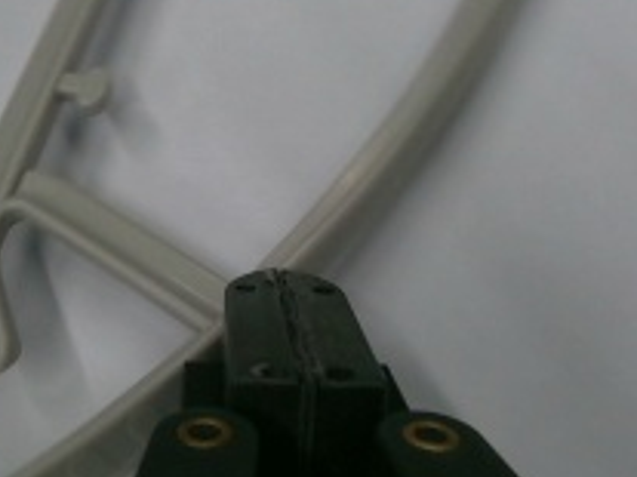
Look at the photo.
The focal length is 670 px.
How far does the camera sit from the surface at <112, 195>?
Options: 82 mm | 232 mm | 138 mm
138 mm
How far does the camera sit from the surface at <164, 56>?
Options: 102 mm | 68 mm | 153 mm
153 mm
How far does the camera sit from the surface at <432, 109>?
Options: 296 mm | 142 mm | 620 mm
142 mm
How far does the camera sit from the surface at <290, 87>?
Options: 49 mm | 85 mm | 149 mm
149 mm
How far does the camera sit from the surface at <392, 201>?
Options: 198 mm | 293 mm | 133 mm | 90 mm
133 mm
